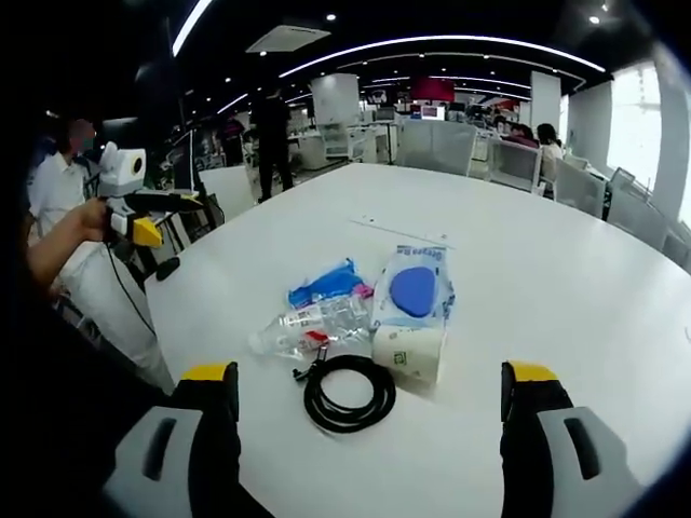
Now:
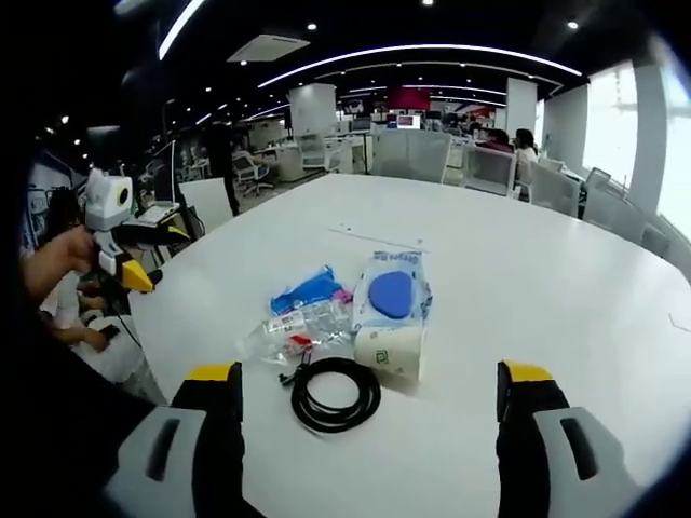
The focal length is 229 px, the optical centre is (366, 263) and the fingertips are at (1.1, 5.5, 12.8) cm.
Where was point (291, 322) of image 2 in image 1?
[307, 316]
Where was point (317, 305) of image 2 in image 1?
[336, 300]
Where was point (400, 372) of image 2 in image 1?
[416, 375]
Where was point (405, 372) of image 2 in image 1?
[422, 376]
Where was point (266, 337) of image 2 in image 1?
[281, 331]
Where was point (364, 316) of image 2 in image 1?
[384, 313]
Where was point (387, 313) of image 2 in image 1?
[407, 311]
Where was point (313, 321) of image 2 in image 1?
[331, 316]
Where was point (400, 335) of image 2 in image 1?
[419, 336]
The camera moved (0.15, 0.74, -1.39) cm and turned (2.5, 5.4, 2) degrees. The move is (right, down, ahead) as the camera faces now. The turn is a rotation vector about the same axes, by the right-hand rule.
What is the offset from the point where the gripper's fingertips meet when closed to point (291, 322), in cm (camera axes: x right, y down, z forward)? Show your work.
Same point in image 1: (307, 316)
Lens distortion: too large to triangulate
Estimated depth ≈ 30.1 cm
Right of the camera ≈ -10.6 cm
Down from the camera ≈ 8.3 cm
From the fingertips = (right, down, depth) - fingertips = (-10.6, 8.3, 30.1) - (1.1, 5.5, 12.8) = (-11.7, 2.8, 17.3) cm
Between the fingers? no
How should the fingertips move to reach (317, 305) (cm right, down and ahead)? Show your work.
Same point in image 1: (336, 300)
Lens distortion: small
With the camera's turn undone = (336, 300) rotated by (-2.5, -5.4, -2) degrees = (315, 312)
Disparity in y = 312 - 305 = 7 px, too small to triangulate
Estimated depth ≈ 33.2 cm
Right of the camera ≈ -7.3 cm
Down from the camera ≈ 6.4 cm
From the fingertips = (right, down, depth) - fingertips = (-7.3, 6.4, 33.2) - (1.1, 5.5, 12.8) = (-8.4, 0.9, 20.4) cm
Between the fingers? no
